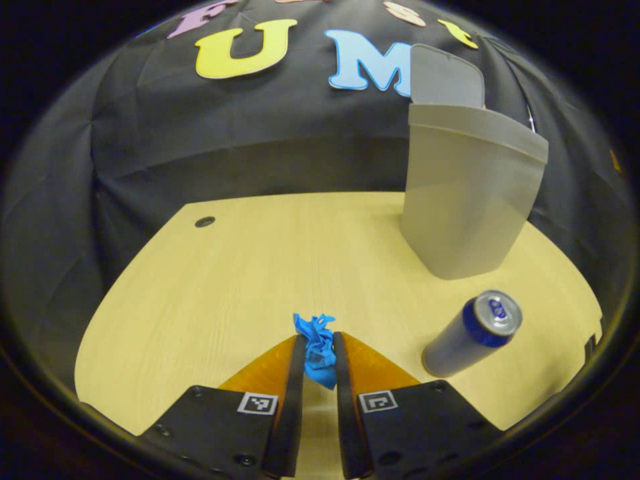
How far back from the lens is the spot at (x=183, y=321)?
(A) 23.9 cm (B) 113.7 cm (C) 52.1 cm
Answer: (A)
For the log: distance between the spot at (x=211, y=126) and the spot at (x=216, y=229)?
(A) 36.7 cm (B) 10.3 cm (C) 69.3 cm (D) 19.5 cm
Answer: (A)
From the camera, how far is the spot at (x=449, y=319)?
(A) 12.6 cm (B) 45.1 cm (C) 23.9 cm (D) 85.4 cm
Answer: (C)
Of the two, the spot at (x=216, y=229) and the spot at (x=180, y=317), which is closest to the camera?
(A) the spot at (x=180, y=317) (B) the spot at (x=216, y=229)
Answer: (A)
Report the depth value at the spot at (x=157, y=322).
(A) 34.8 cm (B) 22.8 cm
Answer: (B)
